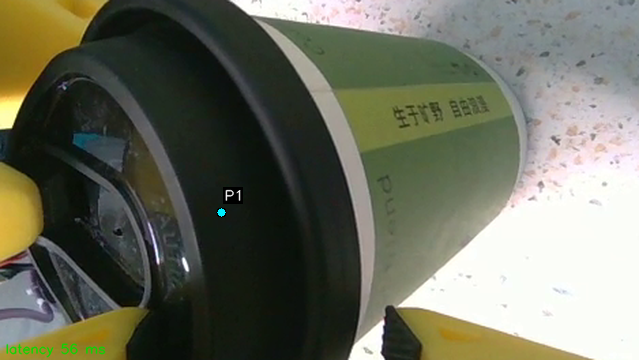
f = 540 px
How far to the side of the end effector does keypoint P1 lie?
Maybe 0.007 m to the left.
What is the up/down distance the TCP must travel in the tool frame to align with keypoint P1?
Offset is 0.028 m up.
